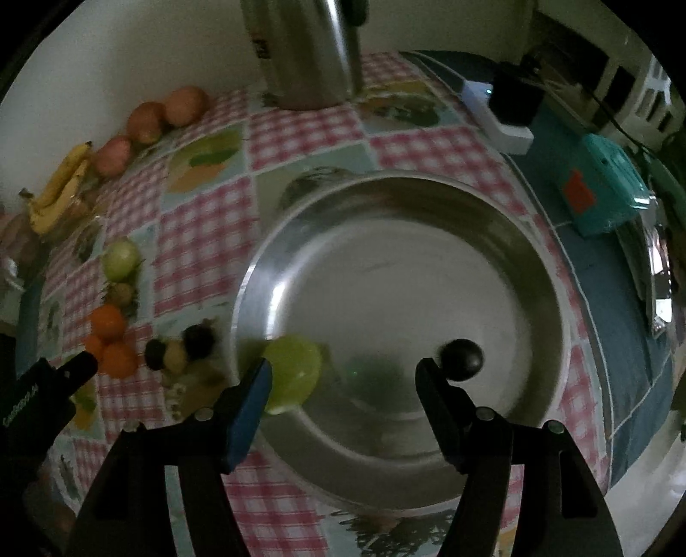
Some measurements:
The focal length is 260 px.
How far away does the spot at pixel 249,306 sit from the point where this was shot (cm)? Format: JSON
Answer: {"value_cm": 17.0}
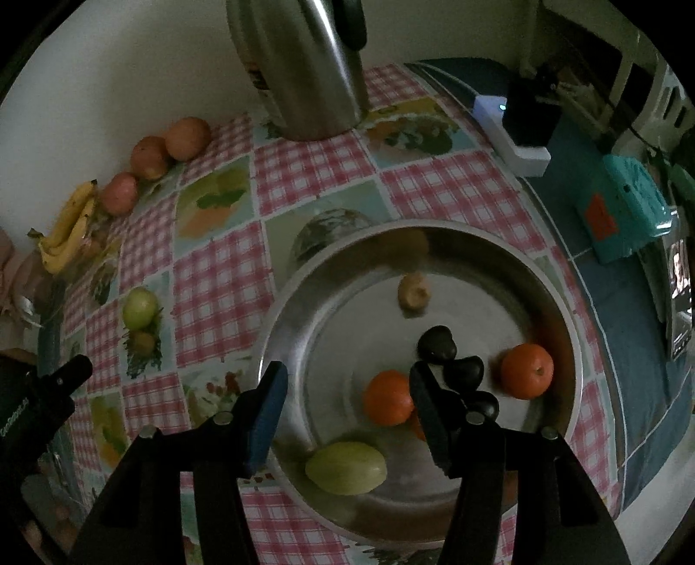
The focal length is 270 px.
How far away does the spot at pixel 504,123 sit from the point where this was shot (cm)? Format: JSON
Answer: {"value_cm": 19.3}
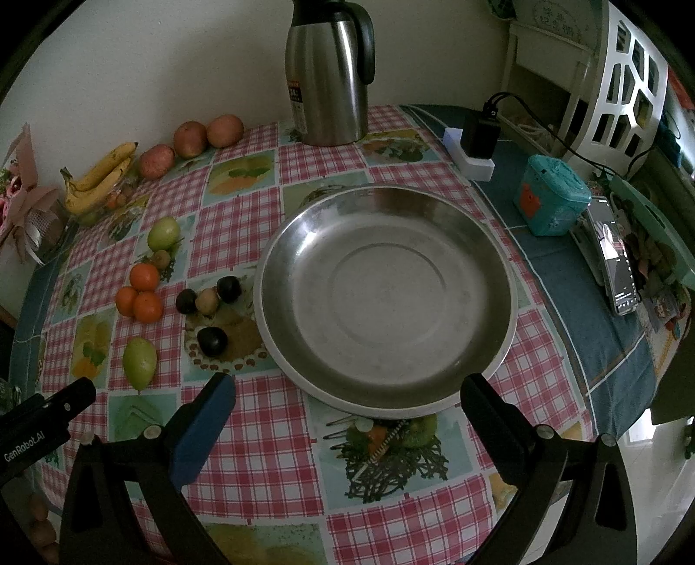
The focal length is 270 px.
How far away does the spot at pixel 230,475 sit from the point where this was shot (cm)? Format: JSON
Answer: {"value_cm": 16.8}
